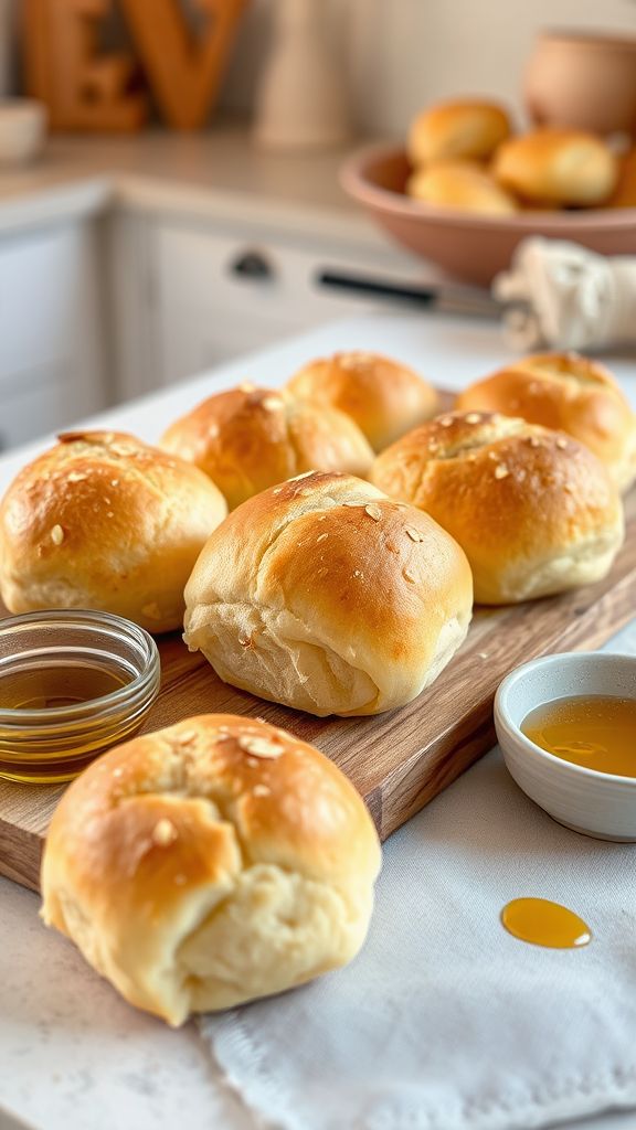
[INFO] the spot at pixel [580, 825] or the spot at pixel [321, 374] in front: the spot at pixel [580, 825]
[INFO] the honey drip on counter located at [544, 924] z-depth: 509 mm
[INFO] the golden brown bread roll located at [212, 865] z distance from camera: 470 mm
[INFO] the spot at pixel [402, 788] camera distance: 538 mm
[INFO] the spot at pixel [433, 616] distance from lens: 557 mm
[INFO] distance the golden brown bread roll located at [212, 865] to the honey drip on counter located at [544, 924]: 96 mm
